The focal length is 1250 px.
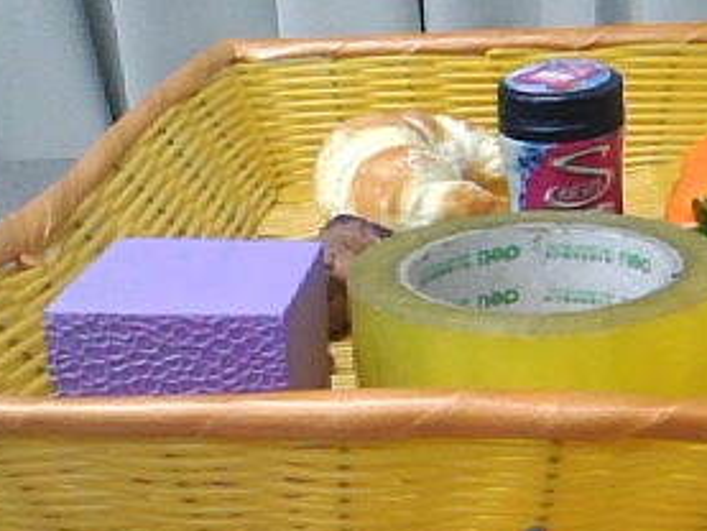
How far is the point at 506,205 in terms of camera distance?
0.513 m

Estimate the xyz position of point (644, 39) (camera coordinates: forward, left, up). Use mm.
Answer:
(598, -139, 108)

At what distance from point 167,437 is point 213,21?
0.547m

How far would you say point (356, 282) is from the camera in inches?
13.98

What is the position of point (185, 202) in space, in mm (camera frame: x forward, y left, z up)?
(530, 69, 25)

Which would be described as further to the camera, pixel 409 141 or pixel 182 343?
pixel 409 141

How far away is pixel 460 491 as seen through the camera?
0.924 ft

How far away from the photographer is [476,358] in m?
0.313

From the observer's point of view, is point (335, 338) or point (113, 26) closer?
point (335, 338)

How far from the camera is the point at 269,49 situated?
2.042 ft

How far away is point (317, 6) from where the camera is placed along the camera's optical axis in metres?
0.764

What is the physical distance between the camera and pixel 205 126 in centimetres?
57.5

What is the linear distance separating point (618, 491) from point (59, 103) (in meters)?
0.606

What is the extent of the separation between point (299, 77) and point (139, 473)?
0.359m

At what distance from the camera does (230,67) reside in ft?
2.027

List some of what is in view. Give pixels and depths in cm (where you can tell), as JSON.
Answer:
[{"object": "purple block", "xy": [190, 320], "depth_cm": 31.7}, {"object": "bread roll", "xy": [409, 167], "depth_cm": 50.8}, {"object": "dark-lidded jar", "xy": [557, 141], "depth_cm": 45.7}, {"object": "yellow basket", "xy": [417, 448], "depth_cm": 27.1}, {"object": "tape", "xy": [542, 305]}]

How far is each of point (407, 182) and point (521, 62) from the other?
13.5cm
